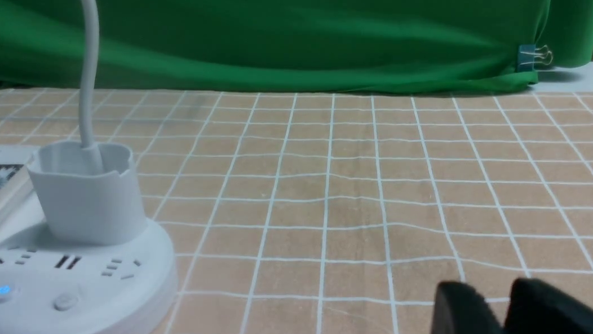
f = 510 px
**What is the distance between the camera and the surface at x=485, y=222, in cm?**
About 41 cm from the camera.

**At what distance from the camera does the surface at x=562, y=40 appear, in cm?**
64 cm, roughly.

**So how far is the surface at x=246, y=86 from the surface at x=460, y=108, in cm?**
Somewhere around 26 cm.

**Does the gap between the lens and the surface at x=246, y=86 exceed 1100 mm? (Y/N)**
N.

